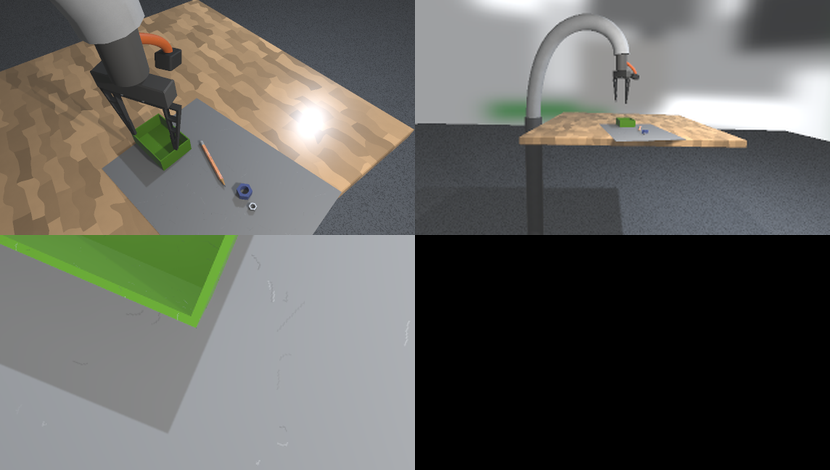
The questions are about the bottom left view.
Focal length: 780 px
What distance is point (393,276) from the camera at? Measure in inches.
9.1 inches
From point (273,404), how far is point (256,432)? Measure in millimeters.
11 millimeters
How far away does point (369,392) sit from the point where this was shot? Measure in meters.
0.242 meters
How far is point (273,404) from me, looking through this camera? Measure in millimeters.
247 millimeters
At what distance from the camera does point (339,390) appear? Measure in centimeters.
24.3 centimeters
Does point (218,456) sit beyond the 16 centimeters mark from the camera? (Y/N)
Y
